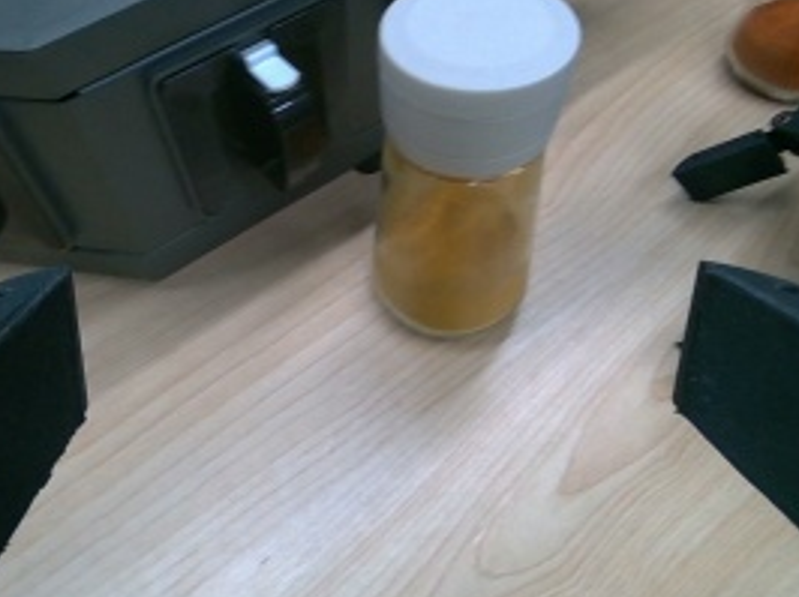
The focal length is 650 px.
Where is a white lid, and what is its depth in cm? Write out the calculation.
Pixel: (476, 61)
Opposite edges: (379, 75), (569, 75)
Size in pixels = 569 - 379 = 190 px
Real size ≈ 4.9 cm
Depth = focal length * real size / size in pixels = 650 * 4.9 / 190 = 16.8 cm
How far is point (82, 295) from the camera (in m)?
0.308
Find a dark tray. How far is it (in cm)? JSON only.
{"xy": [46, 46], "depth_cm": 18.9}
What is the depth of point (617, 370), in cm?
26.3
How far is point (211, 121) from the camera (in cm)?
23.6
